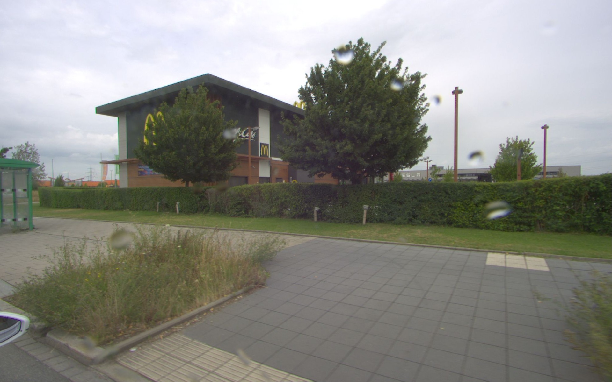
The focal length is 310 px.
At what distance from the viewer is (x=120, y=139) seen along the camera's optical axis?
31.5 meters

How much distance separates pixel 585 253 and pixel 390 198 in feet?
17.3

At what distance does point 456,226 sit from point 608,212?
3657 mm

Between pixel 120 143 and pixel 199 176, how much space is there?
19.6 meters

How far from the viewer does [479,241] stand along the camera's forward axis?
7.18 meters

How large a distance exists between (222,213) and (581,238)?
1332 cm

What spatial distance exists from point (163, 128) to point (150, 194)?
425 cm

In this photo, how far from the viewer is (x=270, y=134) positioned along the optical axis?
102ft

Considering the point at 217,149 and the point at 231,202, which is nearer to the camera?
the point at 231,202

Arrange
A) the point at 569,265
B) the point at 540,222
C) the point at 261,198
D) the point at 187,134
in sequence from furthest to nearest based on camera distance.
1. the point at 187,134
2. the point at 261,198
3. the point at 540,222
4. the point at 569,265

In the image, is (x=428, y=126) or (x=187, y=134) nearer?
(x=428, y=126)

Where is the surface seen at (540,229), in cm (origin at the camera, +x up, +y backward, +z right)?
(-86, -865, 646)

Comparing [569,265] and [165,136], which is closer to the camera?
[569,265]

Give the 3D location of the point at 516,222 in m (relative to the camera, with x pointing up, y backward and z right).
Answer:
(-0.72, -8.93, 6.00)

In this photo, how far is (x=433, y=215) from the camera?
10.1 metres

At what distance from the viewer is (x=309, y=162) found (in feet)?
33.9

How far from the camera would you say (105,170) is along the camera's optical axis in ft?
233

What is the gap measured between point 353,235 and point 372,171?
11.0 ft

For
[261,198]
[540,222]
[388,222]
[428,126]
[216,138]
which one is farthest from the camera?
[216,138]

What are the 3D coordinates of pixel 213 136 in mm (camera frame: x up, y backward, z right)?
(3149, -16896, -5000)

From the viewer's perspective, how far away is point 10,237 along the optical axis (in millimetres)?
9614

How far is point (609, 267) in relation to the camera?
204 inches

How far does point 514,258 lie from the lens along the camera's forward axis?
5794 mm
